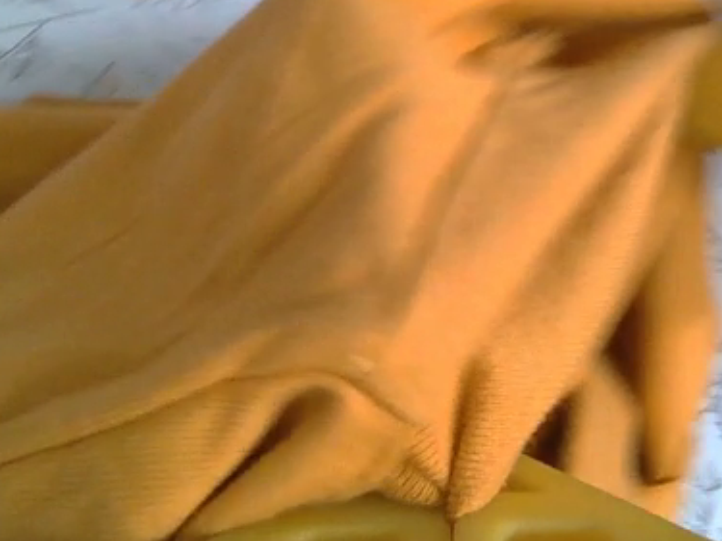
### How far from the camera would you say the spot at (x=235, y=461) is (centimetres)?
7.6 centimetres.

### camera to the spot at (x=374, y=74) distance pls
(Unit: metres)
It's 0.091 metres away.

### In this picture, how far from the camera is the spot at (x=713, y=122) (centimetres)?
That's 13.3 centimetres.

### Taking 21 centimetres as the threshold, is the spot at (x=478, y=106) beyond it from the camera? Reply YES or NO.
NO

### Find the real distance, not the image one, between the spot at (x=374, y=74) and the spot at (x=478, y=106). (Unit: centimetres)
It's about 1.4 centimetres.

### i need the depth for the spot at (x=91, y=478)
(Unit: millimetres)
About 79 millimetres.

